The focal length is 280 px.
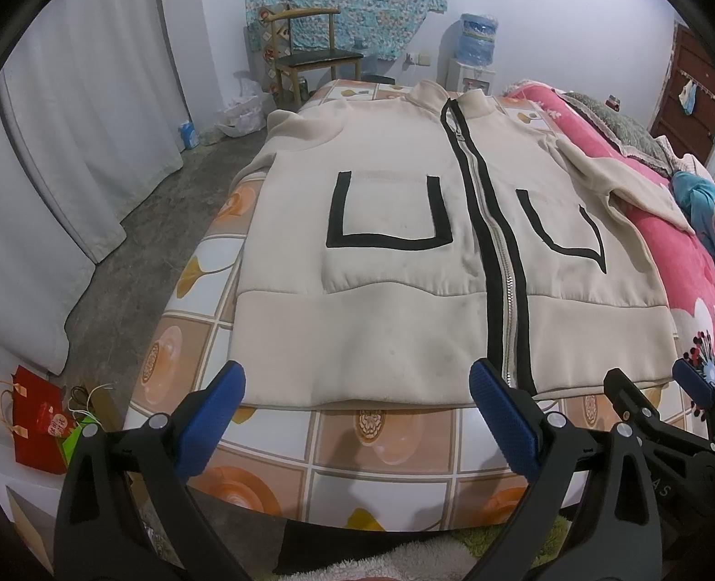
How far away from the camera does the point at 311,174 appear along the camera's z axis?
1.030 feet

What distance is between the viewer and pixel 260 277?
0.778ft

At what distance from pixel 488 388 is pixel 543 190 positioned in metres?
0.367

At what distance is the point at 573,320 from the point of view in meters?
0.206

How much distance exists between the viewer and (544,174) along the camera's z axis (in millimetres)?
348

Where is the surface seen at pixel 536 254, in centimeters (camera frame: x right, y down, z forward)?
(18.5, -3.6, 24.6)

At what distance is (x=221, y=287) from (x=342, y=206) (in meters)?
0.146

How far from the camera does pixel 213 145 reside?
1340 mm

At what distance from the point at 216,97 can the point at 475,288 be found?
6.015ft

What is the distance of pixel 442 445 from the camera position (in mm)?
171

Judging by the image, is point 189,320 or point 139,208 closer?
point 189,320

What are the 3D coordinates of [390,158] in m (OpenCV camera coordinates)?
(0.043, -0.175, 0.342)

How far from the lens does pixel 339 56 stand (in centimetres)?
108.1

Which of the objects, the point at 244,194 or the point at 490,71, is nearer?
the point at 244,194

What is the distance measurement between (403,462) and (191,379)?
17.7 centimetres

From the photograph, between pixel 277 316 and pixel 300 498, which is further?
pixel 277 316

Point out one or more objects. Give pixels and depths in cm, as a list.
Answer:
- wooden chair (309, 58): 107.3 cm
- large cream zip jacket (401, 268): 24.0 cm
- orange-and-white tiled sheet (382, 451): 17.0 cm

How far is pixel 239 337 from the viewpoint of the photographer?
206 millimetres
